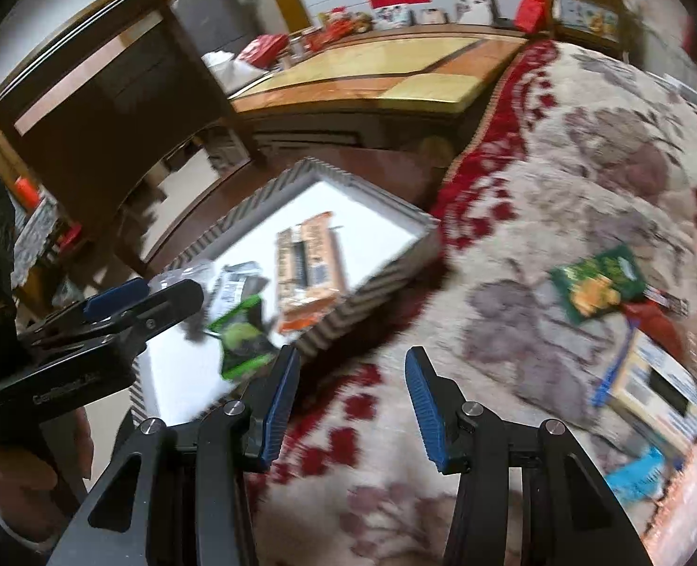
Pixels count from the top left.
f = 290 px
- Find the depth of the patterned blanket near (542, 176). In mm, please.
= 270
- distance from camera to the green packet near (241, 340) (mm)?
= 224
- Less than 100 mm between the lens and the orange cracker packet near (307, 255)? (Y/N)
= N
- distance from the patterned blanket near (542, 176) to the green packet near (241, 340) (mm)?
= 364
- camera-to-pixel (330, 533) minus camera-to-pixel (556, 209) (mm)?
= -91
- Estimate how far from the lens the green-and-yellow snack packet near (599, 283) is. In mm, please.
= 172
